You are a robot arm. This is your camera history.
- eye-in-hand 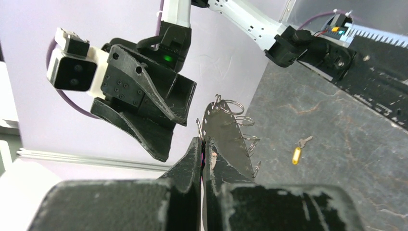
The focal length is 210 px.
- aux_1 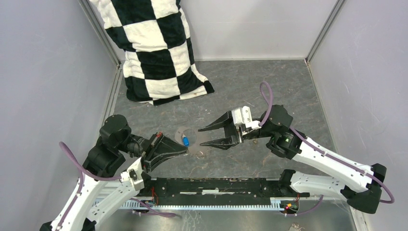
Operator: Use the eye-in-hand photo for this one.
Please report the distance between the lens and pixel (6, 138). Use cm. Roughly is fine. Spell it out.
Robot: One hundred sixty-five centimetres
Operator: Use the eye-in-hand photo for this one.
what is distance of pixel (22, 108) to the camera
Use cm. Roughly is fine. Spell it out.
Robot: Eighty-one centimetres
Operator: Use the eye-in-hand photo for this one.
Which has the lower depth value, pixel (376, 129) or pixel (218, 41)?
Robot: Pixel (376, 129)
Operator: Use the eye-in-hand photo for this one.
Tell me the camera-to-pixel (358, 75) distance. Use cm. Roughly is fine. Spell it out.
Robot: Forty-three centimetres
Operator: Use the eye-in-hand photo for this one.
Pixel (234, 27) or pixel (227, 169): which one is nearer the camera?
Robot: Pixel (227, 169)
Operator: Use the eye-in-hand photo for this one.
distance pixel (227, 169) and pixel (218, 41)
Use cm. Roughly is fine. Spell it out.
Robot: Seventy-six centimetres
